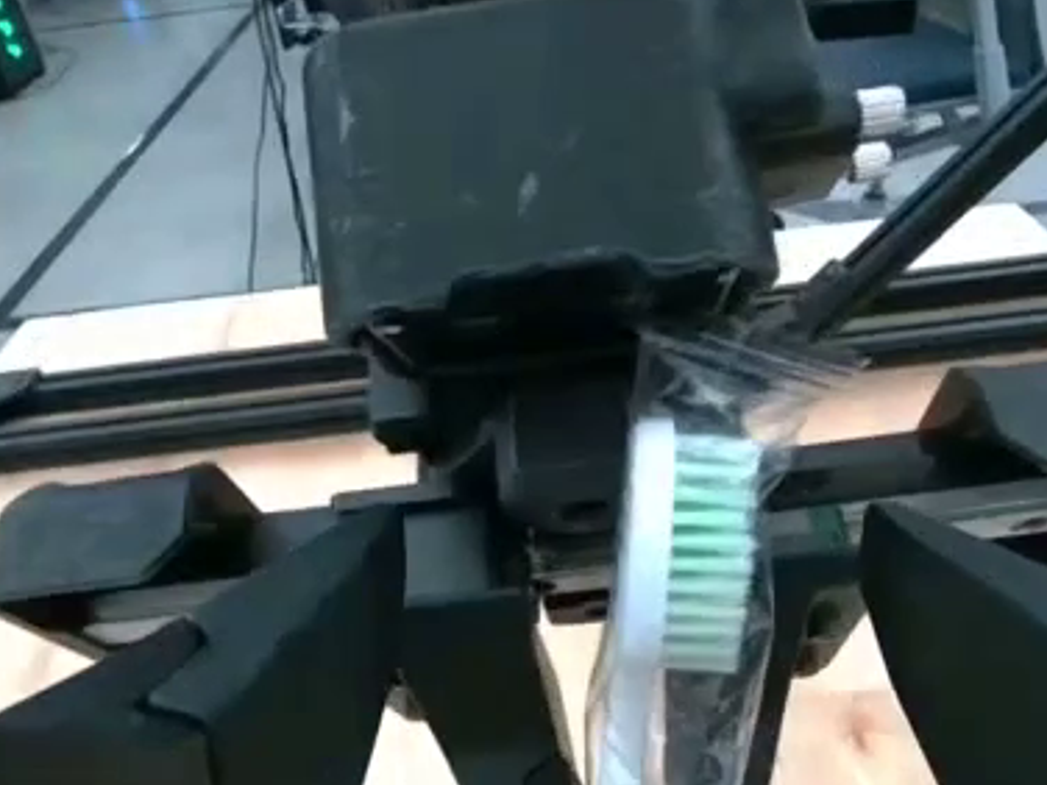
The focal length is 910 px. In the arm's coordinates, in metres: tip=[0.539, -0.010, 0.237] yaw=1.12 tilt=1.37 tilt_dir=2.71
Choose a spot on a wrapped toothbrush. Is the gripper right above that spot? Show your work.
Wrapped toothbrush: pixel (686, 597)
Going straight down, the gripper lands at: (631, 533)
Offset right in the image ≈ 0.006 m
Offset up in the image ≈ -0.005 m
Image right, in the arm's axes = (cos(yaw), sin(yaw)) = (cos(1.12), sin(1.12)) = (0.436, 0.900)
Image up, in the arm's axes = (-sin(yaw), cos(yaw)) = (-0.900, 0.436)
Move = offset right * image right + offset up * image up = 0.006 * (0.436, 0.900) + (-0.005) * (-0.900, 0.436) = (0.007, 0.003) m
Goal = tip + move = (0.539, -0.010) + (0.007, 0.003) = (0.546, -0.007) m
Length of the move = sqrt(0.007^2 + 0.003^2) = 0.008 m
Lined up (within 0.02 m)? 0.008 < 0.02, so yes
